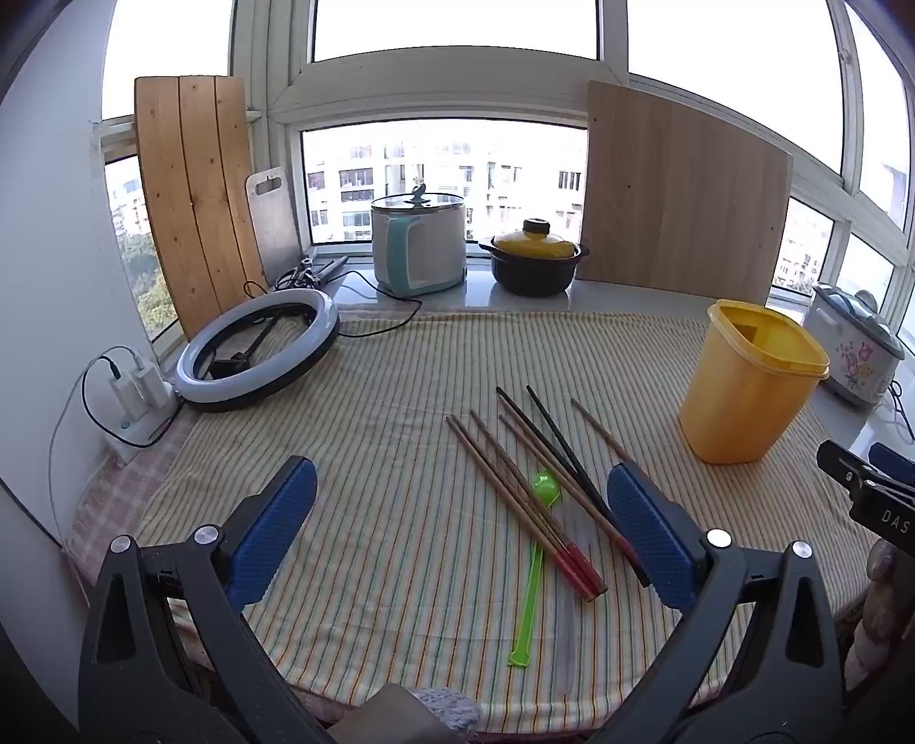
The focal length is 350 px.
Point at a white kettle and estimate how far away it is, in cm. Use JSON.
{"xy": [417, 233], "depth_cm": 51.0}
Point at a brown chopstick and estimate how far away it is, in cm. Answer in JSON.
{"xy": [474, 450], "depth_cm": 31.4}
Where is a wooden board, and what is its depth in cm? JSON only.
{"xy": [684, 194], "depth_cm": 54.4}
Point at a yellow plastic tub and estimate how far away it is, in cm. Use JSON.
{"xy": [760, 365], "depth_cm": 20.5}
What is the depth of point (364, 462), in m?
0.30
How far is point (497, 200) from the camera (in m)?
0.70
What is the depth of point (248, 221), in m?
0.53
